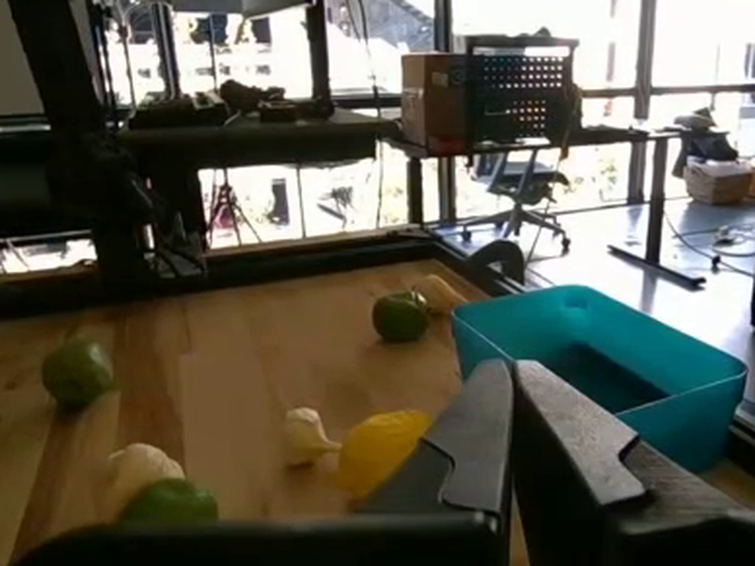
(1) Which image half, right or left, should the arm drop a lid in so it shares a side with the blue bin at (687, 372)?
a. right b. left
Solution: a.
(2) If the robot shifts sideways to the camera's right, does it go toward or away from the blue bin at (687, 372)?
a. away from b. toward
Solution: b.
